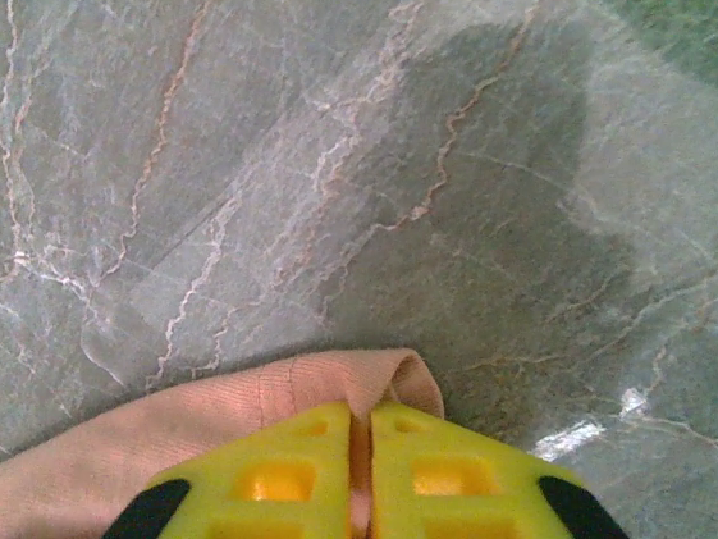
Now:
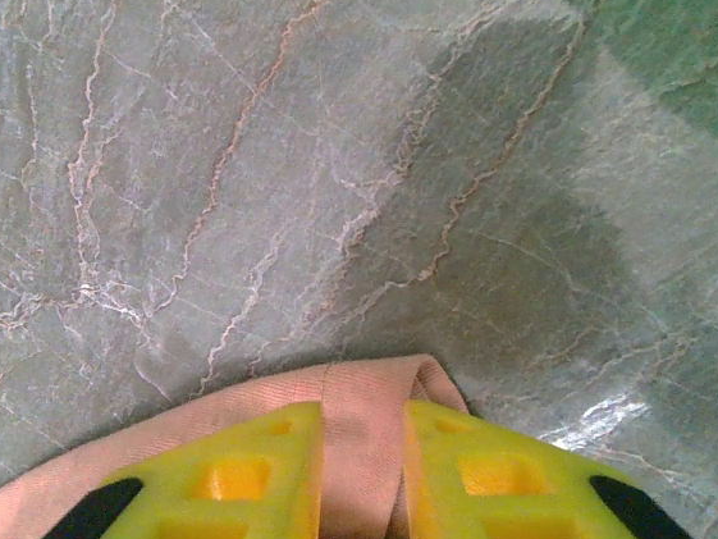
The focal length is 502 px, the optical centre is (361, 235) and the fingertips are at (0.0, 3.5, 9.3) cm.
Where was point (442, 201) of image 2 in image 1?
[436, 119]
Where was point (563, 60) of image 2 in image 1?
out of view
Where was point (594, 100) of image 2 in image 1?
out of view
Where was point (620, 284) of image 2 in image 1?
[656, 210]
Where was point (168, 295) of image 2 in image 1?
[116, 258]
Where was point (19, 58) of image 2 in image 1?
out of view
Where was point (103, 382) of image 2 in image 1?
[46, 368]
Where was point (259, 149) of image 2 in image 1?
[214, 70]
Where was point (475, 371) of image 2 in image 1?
[483, 330]
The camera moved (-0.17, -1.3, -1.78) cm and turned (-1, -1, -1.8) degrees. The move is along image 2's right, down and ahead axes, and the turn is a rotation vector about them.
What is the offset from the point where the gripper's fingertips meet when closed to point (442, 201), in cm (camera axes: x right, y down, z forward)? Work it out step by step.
Same point in image 1: (436, 119)
Lens distortion: small
Without the rotation = (436, 119) rotated by (1, 1, 1.8) degrees = (449, 112)
Shift in y = 112 − 201 = -89 px
Pixels from centre = 112 − 235 = -123 px
Depth = (focal length × move down − pixels from centre × move ahead) ÷ shift = (502 × (-1.3) − (-123) × (-1.78)) ÷ (-89) = (-652.6 − 218.94) ÷ (-89) = -871.54 ÷ (-89) = 9.8 cm
Right of the camera = (x − centre x) × depth ÷ focal length = (442 − 361) × 9.8 ÷ 502 = 1.6 cm
Down from the camera = (y − centre y) × depth ÷ focal length = (201 − 235) × 9.8 ÷ 502 = -0.7 cm
Offset = (right, down, depth) − fingertips = (1.6, -0.7, 9.8) − (0.0, 3.5, 9.3) = (1.6, -4.2, 0.5) cm
Between the fingers? no
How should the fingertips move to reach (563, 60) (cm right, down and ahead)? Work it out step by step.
Same point in image 1: out of view, so can't triangulate
Depth by eye ≈ 8.5 cm
Right of the camera = (x − centre x) × depth ÷ focal length = (563 − 361) × 8.5 ÷ 502 = 3.4 cm
Down from the camera = (y − centre y) × depth ÷ focal length = (60 − 235) × 8.5 ÷ 502 = -3.0 cm
Offset = (right, down, depth) − fingertips = (3.4, -3.0, 8.5) − (0.0, 3.5, 9.3) = (3.4, -6.5, -0.8) cm
Between the fingers? no
